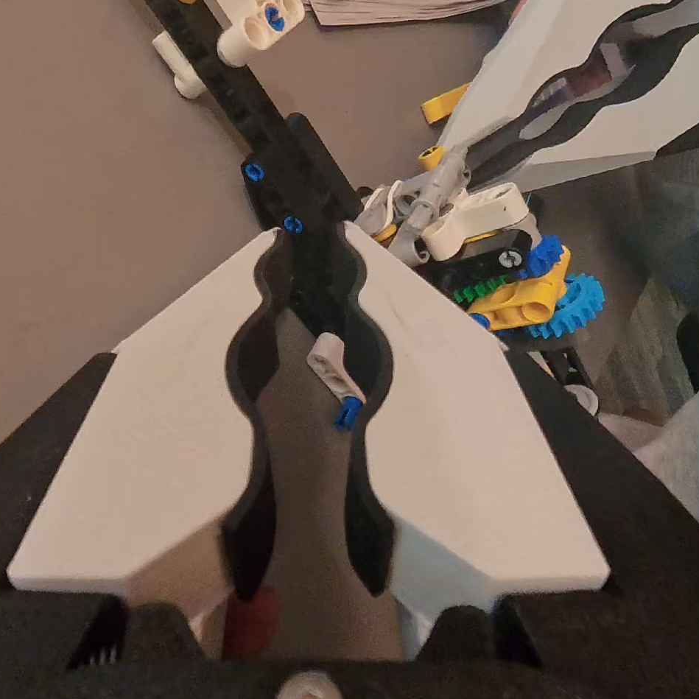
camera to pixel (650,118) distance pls ~18.1 centimeters
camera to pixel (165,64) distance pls ~13.8 centimeters
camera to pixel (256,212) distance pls ~15.2 centimeters
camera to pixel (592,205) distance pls ~34.6 centimeters
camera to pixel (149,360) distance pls ~9.3 centimeters
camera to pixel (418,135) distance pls ~21.9 centimeters
